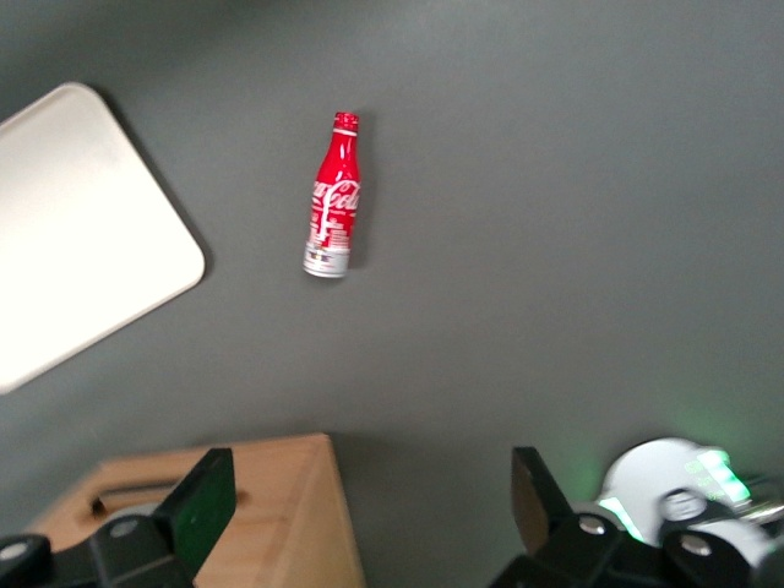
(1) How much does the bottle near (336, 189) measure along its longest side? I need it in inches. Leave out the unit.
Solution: 7
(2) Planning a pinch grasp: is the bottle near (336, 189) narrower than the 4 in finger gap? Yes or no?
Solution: Yes
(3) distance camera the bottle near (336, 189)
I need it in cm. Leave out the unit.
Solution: 52
